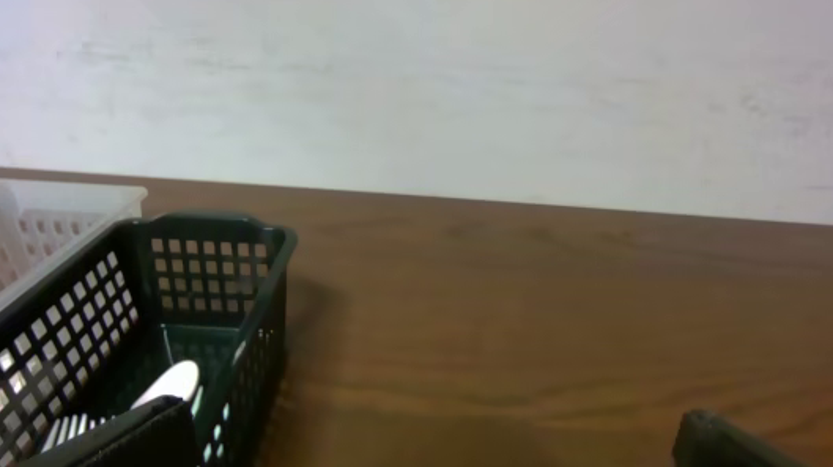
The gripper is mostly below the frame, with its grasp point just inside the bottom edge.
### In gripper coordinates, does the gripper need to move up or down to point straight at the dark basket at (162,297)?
In the gripper's frame, the vertical direction toward the dark basket at (162,297) is down.

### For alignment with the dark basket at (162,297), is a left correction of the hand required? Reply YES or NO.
YES

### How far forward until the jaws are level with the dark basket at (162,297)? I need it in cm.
In the pointing direction, the distance still to close between the jaws and the dark basket at (162,297) is 24.8 centimetres.

